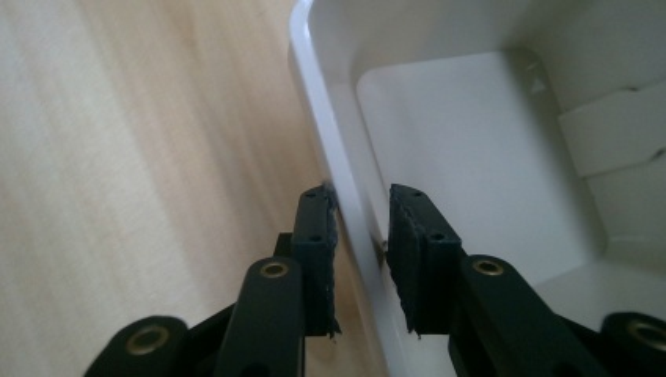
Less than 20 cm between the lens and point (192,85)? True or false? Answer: True.
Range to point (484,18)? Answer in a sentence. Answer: Relative to the camera, point (484,18) sits at a depth of 16.3 cm.
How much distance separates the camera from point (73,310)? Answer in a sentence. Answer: The depth at point (73,310) is 13.4 cm.
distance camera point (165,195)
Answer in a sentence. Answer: In camera coordinates, point (165,195) has a depth of 15.0 cm.
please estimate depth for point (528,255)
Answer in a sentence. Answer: In this image, the depth of point (528,255) is roughly 18.5 cm.
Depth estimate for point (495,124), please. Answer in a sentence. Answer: The z-distance from the camera to point (495,124) is 19.0 cm.
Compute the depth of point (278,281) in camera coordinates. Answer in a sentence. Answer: The camera is separated from point (278,281) by 6.5 cm.
